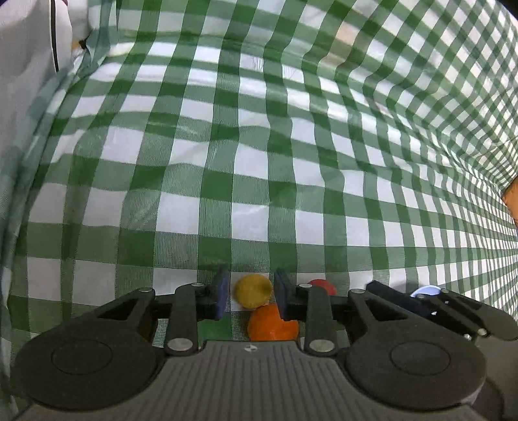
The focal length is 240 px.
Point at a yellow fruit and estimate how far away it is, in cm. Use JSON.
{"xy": [252, 290], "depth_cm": 16.7}
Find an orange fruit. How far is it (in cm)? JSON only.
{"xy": [267, 325], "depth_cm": 15.6}
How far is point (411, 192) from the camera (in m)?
0.304
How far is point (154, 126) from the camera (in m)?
0.198
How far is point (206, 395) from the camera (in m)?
0.042
